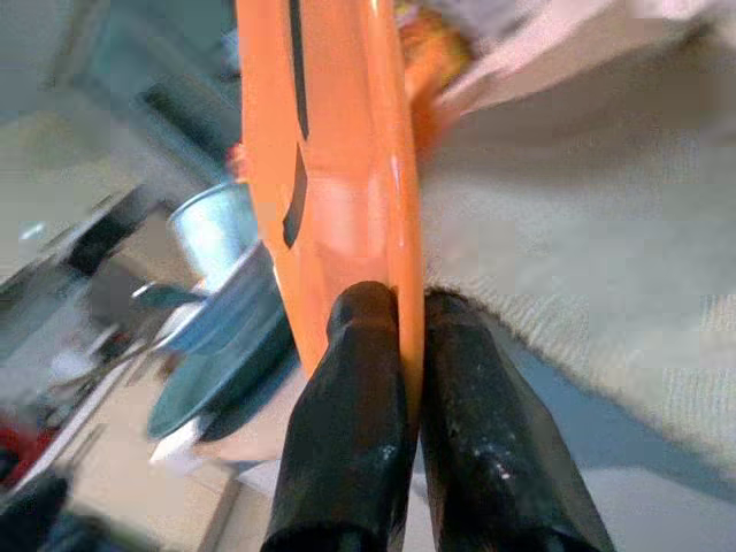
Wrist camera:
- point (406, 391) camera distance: 6.9 cm
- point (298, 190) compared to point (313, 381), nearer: point (313, 381)
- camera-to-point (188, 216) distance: 39.4 cm
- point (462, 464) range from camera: 5.7 cm
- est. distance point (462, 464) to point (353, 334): 2.3 cm
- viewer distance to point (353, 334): 6.8 cm
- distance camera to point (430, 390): 6.7 cm
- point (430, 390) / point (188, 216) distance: 37.0 cm
